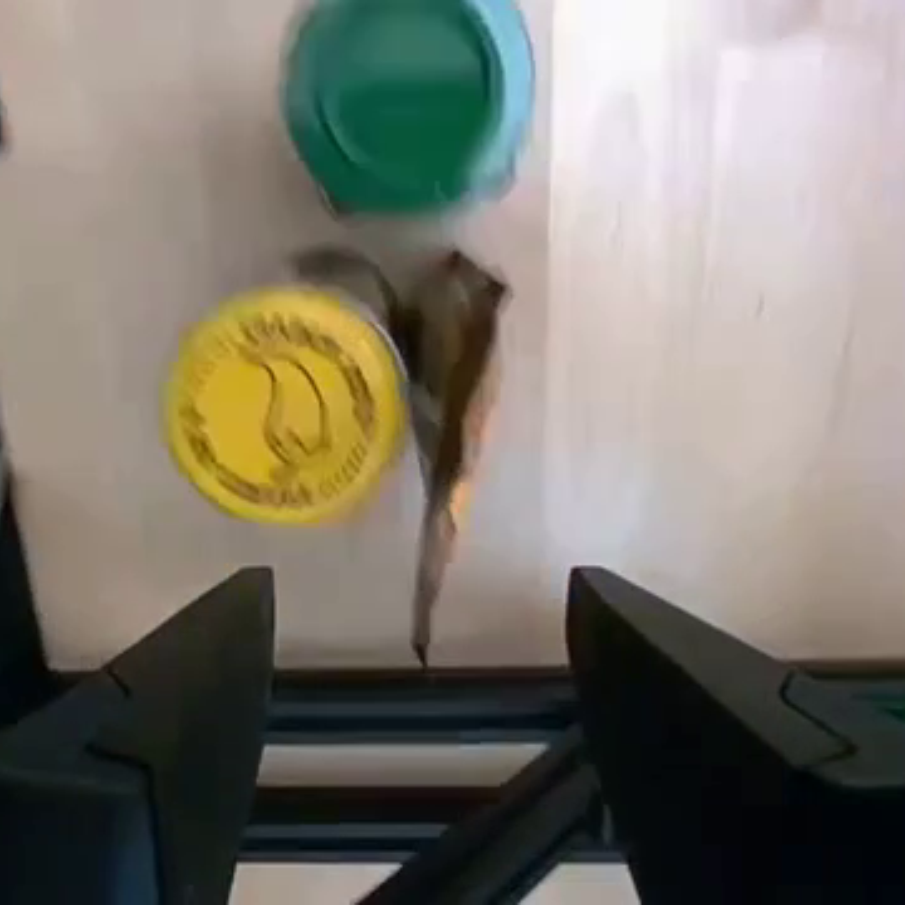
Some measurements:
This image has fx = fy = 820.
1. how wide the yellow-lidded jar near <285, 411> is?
2 in
